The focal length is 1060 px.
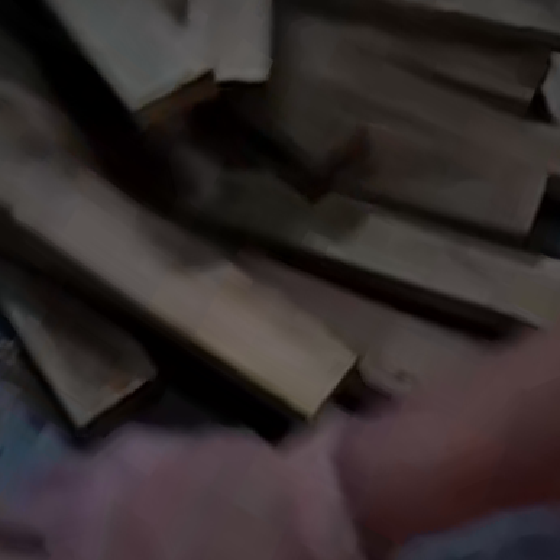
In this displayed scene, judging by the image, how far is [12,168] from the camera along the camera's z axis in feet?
2.041

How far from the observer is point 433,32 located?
708mm

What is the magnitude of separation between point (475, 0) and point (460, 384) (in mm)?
282

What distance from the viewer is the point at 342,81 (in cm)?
68.2

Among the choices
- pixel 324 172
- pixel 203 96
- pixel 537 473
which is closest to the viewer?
pixel 537 473

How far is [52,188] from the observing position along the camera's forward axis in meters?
0.612

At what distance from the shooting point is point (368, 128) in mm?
663

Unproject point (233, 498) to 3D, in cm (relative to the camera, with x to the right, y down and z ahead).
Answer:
(-1.8, 8.4, 42.8)

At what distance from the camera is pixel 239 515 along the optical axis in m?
0.415

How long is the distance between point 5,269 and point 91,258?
0.068m

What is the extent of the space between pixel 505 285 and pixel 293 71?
0.194 meters

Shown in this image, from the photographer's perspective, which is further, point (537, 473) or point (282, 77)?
point (282, 77)

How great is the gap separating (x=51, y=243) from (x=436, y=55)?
287mm

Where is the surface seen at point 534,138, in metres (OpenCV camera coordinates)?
(0.163, -0.090, 0.663)

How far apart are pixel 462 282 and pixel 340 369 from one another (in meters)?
0.101

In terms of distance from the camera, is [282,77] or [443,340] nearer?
[443,340]

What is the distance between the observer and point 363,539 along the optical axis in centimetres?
40.7

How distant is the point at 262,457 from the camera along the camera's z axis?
0.454 meters

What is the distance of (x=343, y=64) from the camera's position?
0.688 meters

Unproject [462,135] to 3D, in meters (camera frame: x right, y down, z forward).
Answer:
(0.117, -0.092, 0.667)

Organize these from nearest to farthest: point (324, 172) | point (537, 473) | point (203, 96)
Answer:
1. point (537, 473)
2. point (203, 96)
3. point (324, 172)

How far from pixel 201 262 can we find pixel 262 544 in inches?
8.24

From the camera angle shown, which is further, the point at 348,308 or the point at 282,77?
the point at 282,77
